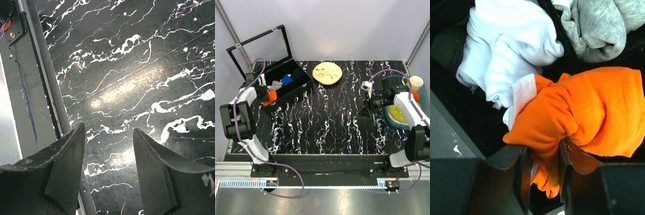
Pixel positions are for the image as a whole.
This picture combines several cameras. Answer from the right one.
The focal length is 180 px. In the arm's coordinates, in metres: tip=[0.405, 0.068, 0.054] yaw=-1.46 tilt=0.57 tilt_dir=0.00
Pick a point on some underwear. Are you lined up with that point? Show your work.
Underwear: at (593, 110)
Spot straight below the gripper: (546, 130)
Offset right in the picture ~ 0.026 m
Offset up in the picture ~ 0.030 m
Picture right, in the arm's axes = (cos(yaw), sin(yaw)) = (cos(-1.46), sin(-1.46)) = (0.111, -0.994)
Picture up, in the arm's axes = (-sin(yaw), cos(yaw)) = (0.994, 0.111)
Move = offset right * picture right + offset up * picture up = 0.026 * (0.111, -0.994) + 0.030 * (0.994, 0.111) = (0.033, -0.023) m
Goal = tip + move = (0.405, 0.068) + (0.033, -0.023) = (0.438, 0.045) m
Length of the move = sqrt(0.033**2 + (-0.023)**2) = 0.040 m
Lined up (within 0.02 m)? 0.040 >= 0.02, so no
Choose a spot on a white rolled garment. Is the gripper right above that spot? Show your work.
White rolled garment: at (509, 46)
Spot straight below the gripper: (546, 130)
Offset right in the picture ~ -0.027 m
Offset up in the picture ~ 0.066 m
Picture right, in the arm's axes = (cos(yaw), sin(yaw)) = (cos(-1.46), sin(-1.46)) = (0.111, -0.994)
Picture up, in the arm's axes = (-sin(yaw), cos(yaw)) = (0.994, 0.111)
Move = offset right * picture right + offset up * picture up = -0.027 * (0.111, -0.994) + 0.066 * (0.994, 0.111) = (0.063, 0.034) m
Goal = tip + move = (0.405, 0.068) + (0.063, 0.034) = (0.468, 0.102) m
Length of the move = sqrt(0.063**2 + 0.034**2) = 0.072 m
Lined up (within 0.02 m)? 0.072 >= 0.02, so no
